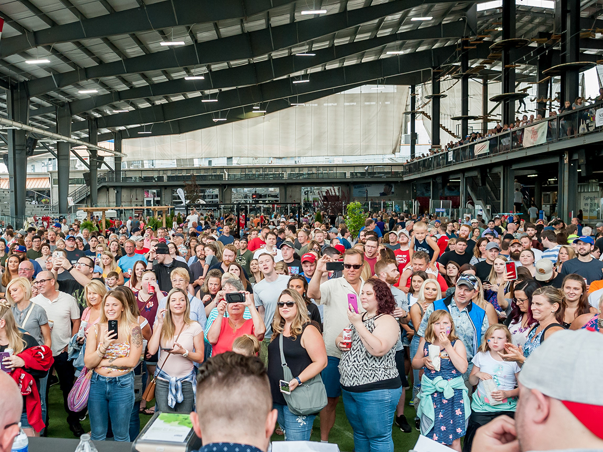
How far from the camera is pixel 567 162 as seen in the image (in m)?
20.2

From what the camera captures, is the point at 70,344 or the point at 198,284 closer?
the point at 70,344

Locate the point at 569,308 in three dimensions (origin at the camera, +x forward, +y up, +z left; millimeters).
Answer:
(4852, -681, -2155)

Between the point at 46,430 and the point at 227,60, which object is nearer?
the point at 46,430

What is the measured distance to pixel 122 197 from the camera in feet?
145

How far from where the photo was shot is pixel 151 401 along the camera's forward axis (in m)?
5.88

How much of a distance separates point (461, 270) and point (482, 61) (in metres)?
21.2

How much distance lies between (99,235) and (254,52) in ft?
41.1

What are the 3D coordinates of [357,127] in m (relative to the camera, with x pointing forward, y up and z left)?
(44.81, 7.65, -4.20)

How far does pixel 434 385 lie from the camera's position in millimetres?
4136

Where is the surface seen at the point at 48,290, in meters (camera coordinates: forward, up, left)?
(5.03, -0.62, 2.44)

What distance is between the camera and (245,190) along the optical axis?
45.7 meters

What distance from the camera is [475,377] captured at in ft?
13.7

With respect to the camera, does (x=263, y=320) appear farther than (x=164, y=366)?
Yes

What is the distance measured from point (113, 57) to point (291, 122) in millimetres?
23245

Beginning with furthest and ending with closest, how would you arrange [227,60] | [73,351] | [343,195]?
1. [343,195]
2. [227,60]
3. [73,351]

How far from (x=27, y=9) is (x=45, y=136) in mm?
10280

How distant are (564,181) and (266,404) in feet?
68.1

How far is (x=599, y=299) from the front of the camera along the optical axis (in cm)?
501

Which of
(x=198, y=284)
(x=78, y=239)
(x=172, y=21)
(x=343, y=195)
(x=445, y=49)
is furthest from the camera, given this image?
(x=343, y=195)

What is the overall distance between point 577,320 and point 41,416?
4201 millimetres

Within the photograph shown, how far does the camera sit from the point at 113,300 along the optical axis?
4202 mm

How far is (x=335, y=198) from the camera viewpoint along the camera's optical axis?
32.3 metres
